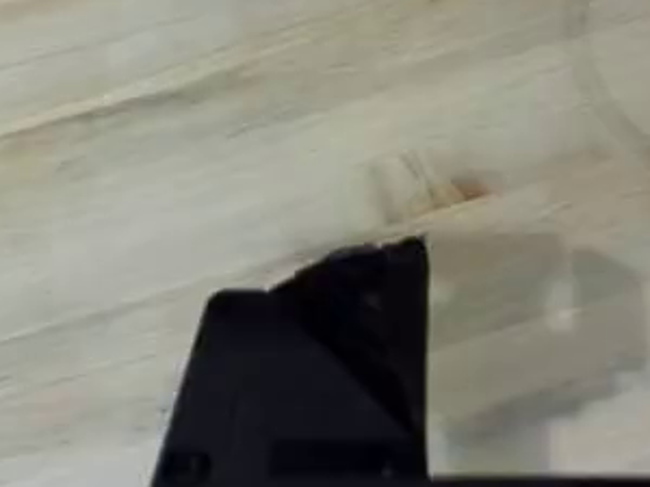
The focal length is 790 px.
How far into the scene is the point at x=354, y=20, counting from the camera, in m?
0.56
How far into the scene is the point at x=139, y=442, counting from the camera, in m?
0.55
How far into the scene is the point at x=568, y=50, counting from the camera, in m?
0.54
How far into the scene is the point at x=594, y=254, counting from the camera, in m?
0.53
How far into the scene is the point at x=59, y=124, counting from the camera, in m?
0.58
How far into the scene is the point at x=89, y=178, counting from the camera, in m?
0.57
